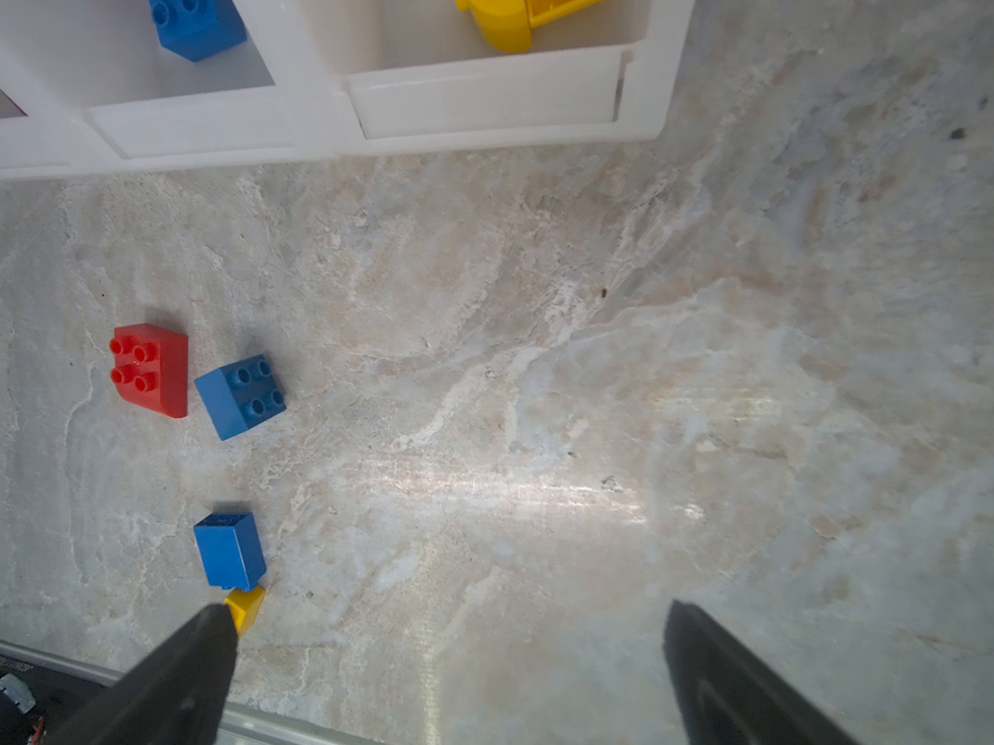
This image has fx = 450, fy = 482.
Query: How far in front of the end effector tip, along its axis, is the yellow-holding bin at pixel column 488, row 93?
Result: around 11.0 centimeters
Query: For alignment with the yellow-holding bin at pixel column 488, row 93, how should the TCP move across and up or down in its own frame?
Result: right 1.3 centimeters, then up 9.9 centimeters
